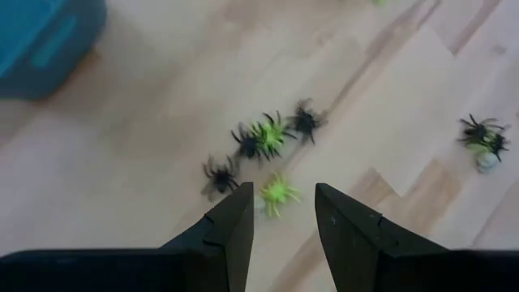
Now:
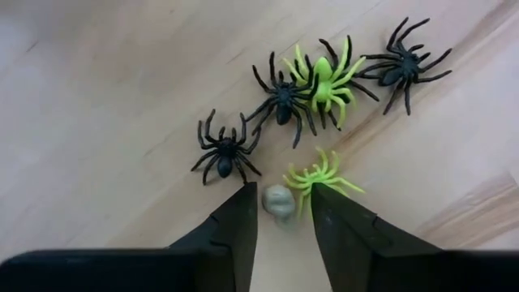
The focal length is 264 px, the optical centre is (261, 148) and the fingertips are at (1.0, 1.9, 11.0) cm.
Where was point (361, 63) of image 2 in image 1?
[286, 122]
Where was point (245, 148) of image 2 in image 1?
[232, 174]
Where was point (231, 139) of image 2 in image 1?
[224, 170]
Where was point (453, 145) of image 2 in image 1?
[340, 158]
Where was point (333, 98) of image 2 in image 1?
[275, 141]
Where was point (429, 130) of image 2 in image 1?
[327, 152]
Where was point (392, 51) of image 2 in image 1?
[299, 114]
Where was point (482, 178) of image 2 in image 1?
[360, 173]
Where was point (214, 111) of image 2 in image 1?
[212, 156]
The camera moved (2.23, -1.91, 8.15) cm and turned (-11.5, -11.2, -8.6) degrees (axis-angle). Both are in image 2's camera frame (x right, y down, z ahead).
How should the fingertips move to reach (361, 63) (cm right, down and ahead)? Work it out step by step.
In image 1: (286, 122)
Lens distortion: small, but there's too little parallax to triangulate reliably
Depth ≈ 9.5 cm
Right of the camera = (x - centre x) × depth / focal length = (361 - 261) × 9.5 / 264 = 3.6 cm
Down from the camera = (y - centre y) × depth / focal length = (63 - 148) × 9.5 / 264 = -3.1 cm
Offset = (right, down, depth) - fingertips = (3.6, -3.1, 9.5) - (1.0, 1.9, 11.0) = (2.6, -5.0, -1.5) cm
If I closed now, would that point be between the fingertips? no
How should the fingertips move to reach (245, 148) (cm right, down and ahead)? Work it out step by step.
In image 1: (232, 174)
Lens distortion: small
Corrected for the turn = (232, 174) rotated by (11.5, 11.2, 8.6) degrees = (284, 120)
Parallax in x = 284 - 245 = 39 px
Pixels from centre = 284 - 261 = 23 px
Depth = (focal length × move right - pixels from centre × move ahead) / parallax = (264 × 2.23 - 23 × 8.15) / 39 = (588.72 - 187.45) / 39 = 401.27 / 39 = 10.3 cm
Right of the camera = (x - centre x) × depth / focal length = (245 - 261) × 10.3 / 264 = -0.6 cm
Down from the camera = (y - centre y) × depth / focal length = (148 - 148) × 10.3 / 264 = 0.0 cm
Offset = (right, down, depth) - fingertips = (-0.6, 0.0, 10.3) - (1.0, 1.9, 11.0) = (-1.6, -1.9, -0.7) cm
If I closed now, would that point be between the fingertips? no
